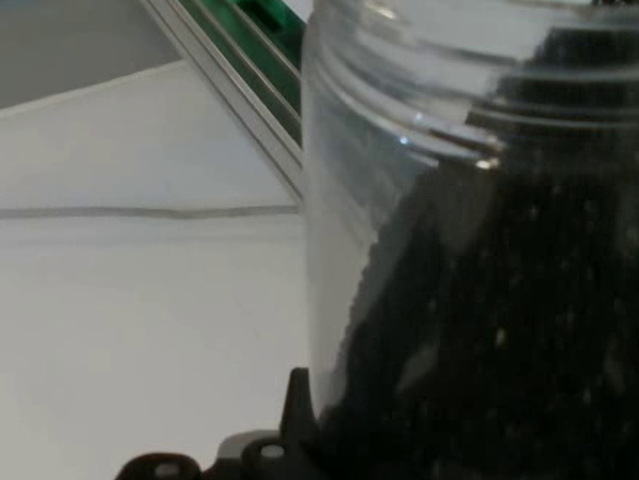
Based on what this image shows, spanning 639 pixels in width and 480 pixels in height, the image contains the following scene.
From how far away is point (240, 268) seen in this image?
70.9 cm

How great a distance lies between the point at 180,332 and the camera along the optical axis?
66.2 centimetres

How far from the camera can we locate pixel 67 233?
29.16 inches

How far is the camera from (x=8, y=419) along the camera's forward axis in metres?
0.609

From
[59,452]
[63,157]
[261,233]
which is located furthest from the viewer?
[63,157]

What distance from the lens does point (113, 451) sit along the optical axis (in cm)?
58.9

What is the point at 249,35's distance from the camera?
2.722 ft

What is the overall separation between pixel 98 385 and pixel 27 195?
0.749 feet

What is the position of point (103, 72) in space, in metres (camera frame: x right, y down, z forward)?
(-0.223, -0.173, 0.909)

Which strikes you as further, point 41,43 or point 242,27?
point 41,43

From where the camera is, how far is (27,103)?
871 millimetres

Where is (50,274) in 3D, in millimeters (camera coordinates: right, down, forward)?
(-218, 28, 707)

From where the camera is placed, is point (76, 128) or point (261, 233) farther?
point (76, 128)

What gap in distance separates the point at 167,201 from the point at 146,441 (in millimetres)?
243

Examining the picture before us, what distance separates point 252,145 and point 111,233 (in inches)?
6.09

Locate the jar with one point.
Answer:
(508, 240)

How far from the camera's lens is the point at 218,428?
60.2 cm

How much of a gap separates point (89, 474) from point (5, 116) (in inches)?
16.63
